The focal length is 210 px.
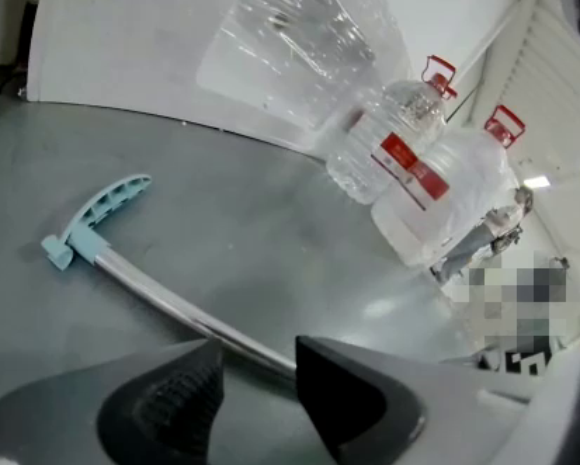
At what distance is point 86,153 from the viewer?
183 mm

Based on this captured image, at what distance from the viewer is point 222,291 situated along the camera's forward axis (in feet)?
0.650

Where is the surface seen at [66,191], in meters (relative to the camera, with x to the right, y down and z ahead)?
(-0.222, -0.044, 0.143)

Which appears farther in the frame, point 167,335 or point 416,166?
point 416,166

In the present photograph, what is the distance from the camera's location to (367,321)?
1.064 feet

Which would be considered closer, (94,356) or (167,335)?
(94,356)

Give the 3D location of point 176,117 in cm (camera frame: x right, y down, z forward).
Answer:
(-22.0, -23.4, 35.5)

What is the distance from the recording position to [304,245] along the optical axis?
0.347 m

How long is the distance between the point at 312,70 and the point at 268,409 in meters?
0.644

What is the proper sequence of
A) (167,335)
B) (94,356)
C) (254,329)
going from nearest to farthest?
(94,356) → (167,335) → (254,329)

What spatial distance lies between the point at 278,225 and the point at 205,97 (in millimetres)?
300

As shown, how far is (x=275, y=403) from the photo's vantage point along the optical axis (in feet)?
0.501

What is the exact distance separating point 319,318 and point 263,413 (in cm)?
13.8

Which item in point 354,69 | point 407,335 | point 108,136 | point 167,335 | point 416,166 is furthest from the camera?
point 416,166

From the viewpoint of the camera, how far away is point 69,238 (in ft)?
0.365

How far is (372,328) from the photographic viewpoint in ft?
1.051

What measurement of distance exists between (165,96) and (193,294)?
0.358 metres

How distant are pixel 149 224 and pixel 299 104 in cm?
52.2

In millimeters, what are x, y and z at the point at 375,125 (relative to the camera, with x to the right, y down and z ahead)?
(272, -330, 611)

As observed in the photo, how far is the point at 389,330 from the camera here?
349 mm

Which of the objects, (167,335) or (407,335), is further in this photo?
(407,335)

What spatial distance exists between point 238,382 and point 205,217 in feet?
0.617

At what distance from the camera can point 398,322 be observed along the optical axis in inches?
15.24
